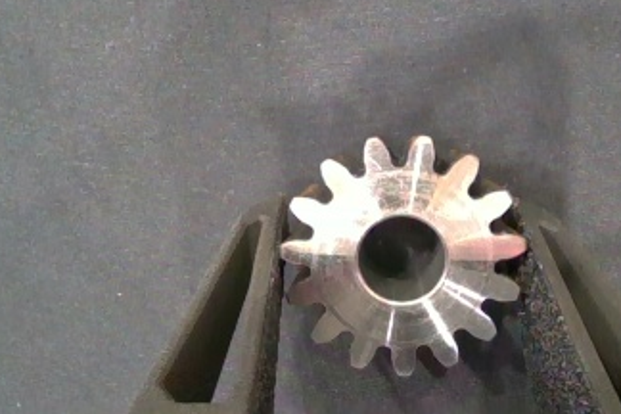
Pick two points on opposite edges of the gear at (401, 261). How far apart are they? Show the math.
Physical span ≈ 3.7 cm
Edges: (387, 347), (423, 137)
Span in pixels = √((423 − 387)² + (347 − 137)²) = 213 px
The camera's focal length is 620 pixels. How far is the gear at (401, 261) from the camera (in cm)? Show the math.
Depth = focal length × physical span ÷ span in pixels = 620 × 3.7 ÷ 213 = 10.8 cm
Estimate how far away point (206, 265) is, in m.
0.132
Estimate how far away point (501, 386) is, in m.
0.134
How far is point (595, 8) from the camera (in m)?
0.119
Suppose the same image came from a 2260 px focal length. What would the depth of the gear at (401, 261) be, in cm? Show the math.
Depth = focal length × physical span ÷ span in pixels = 2260 × 3.7 ÷ 213 = 39.3 cm
